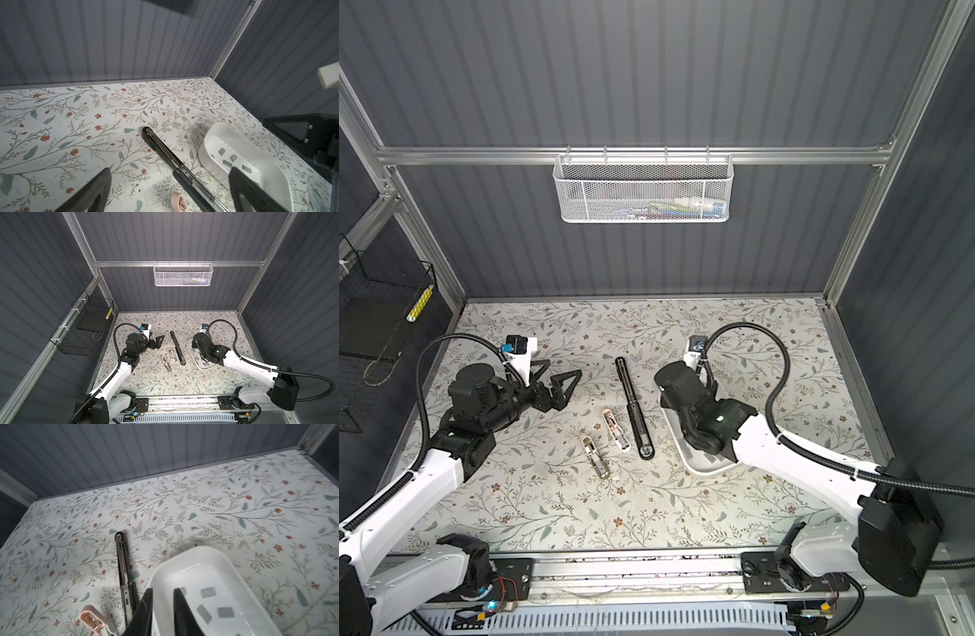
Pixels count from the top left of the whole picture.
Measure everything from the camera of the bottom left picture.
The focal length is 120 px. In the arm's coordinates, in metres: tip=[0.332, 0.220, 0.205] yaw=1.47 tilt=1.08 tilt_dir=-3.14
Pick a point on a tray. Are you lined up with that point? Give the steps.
Tray: at (192, 550)
Where the gripper would land if lowered vertically: (180, 606)
Error right in the picture ≈ 0.037 m
Error up in the picture ≈ 0.087 m
Picture right, in the arm's axes = (cos(yaw), sin(yaw)) = (cos(1.47), sin(1.47)) = (0.101, 0.995)
Picture up, in the arm's axes = (-sin(yaw), cos(yaw)) = (-0.995, 0.101)
Move = error right × picture right + error up × picture up = 0.037 × (0.101, 0.995) + 0.087 × (-0.995, 0.101) = (-0.083, 0.046) m
New position = tip + move = (0.332, 0.220) + (-0.083, 0.046) = (0.249, 0.266) m
Length of the move = √((-0.083)² + 0.046²) = 0.095 m
Lined up (within 0.02 m)? 0.095 ≥ 0.02, so no
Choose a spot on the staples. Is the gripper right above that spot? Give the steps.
Staples: at (207, 592)
Where the gripper would land if lowered vertically: (180, 606)
Error right in the picture ≈ 0.060 m
Error up in the picture ≈ 0.023 m
Picture right, in the arm's axes = (cos(yaw), sin(yaw)) = (cos(1.47), sin(1.47)) = (0.101, 0.995)
Picture up, in the arm's axes = (-sin(yaw), cos(yaw)) = (-0.995, 0.101)
Move = error right × picture right + error up × picture up = 0.060 × (0.101, 0.995) + 0.023 × (-0.995, 0.101) = (-0.017, 0.062) m
New position = tip + move = (0.332, 0.220) + (-0.017, 0.062) = (0.315, 0.282) m
Length of the move = √((-0.017)² + 0.062²) = 0.064 m
Lined up (within 0.02 m)? 0.064 ≥ 0.02, so no
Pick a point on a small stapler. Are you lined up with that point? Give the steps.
Small stapler: at (89, 615)
Where the gripper would land if lowered vertically: (180, 606)
Error right in the picture ≈ -0.178 m
Error up in the picture ≈ -0.013 m
Picture right, in the arm's axes = (cos(yaw), sin(yaw)) = (cos(1.47), sin(1.47)) = (0.101, 0.995)
Picture up, in the arm's axes = (-sin(yaw), cos(yaw)) = (-0.995, 0.101)
Move = error right × picture right + error up × picture up = -0.178 × (0.101, 0.995) + (-0.013) × (-0.995, 0.101) = (-0.005, -0.178) m
New position = tip + move = (0.332, 0.220) + (-0.005, -0.178) = (0.327, 0.042) m
Length of the move = √((-0.005)² + (-0.178)²) = 0.178 m
Lined up (within 0.02 m)? 0.178 ≥ 0.02, so no
